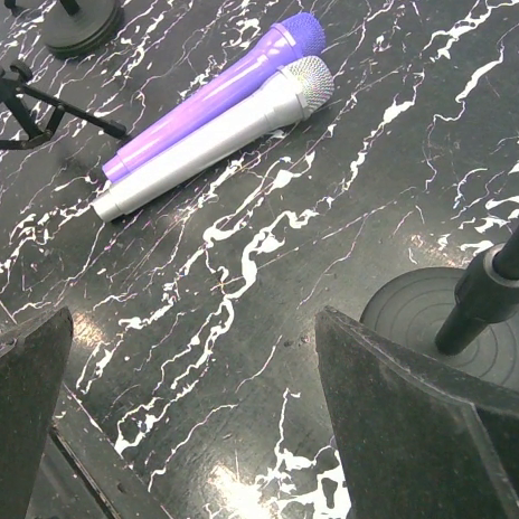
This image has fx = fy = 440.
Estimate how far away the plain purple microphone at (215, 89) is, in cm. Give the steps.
Actual size ≈ 21.3 cm
Opposite edges: (116, 152), (320, 24)
Size in pixels = √((320 − 116)² + (152 − 24)²) = 241 px
Depth = focal length × actual size ÷ size in pixels = 440 × 21.3 ÷ 241 = 38.9 cm
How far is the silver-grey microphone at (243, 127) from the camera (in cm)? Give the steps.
Actual size ≈ 22.7 cm
Opposite edges: (111, 220), (327, 69)
Size in pixels = √((327 − 111)² + (220 − 69)²) = 264 px
Depth = focal length × actual size ÷ size in pixels = 440 × 22.7 ÷ 264 = 37.8 cm
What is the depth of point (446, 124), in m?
0.349
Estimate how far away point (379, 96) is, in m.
0.379
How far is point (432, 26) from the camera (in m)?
0.389
